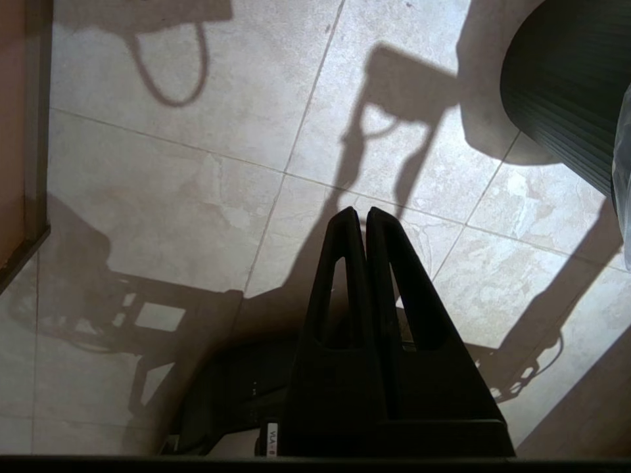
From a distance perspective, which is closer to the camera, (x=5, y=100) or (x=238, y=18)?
(x=5, y=100)

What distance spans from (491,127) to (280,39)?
1.048ft

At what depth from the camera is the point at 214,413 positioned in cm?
57.1

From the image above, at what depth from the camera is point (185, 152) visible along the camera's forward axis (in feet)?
1.897

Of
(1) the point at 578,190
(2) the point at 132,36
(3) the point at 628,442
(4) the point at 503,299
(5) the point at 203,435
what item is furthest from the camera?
(3) the point at 628,442

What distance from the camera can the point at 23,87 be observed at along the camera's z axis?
1.525 ft

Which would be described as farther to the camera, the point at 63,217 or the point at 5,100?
the point at 63,217

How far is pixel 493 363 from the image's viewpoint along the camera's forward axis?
2.867ft

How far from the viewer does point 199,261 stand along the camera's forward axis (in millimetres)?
669

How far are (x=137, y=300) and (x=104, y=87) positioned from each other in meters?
0.333

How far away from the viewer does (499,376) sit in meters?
0.896

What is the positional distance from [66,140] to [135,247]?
174mm

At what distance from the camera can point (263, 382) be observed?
57.8 centimetres

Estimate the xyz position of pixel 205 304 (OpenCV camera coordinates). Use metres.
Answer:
(-0.184, 0.113, 0.712)

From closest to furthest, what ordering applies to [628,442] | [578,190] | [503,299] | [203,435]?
[203,435] < [578,190] < [503,299] < [628,442]

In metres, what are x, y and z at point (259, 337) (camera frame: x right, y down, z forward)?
(-0.100, 0.181, 0.762)

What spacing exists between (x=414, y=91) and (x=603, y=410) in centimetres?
95.2

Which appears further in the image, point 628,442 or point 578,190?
point 628,442

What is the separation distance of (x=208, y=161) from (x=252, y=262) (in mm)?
176

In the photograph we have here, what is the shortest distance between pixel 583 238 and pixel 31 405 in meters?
1.038

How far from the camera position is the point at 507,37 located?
547 millimetres

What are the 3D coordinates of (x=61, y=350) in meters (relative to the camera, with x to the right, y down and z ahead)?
(-0.434, 0.195, 0.728)

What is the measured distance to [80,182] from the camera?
58.3cm
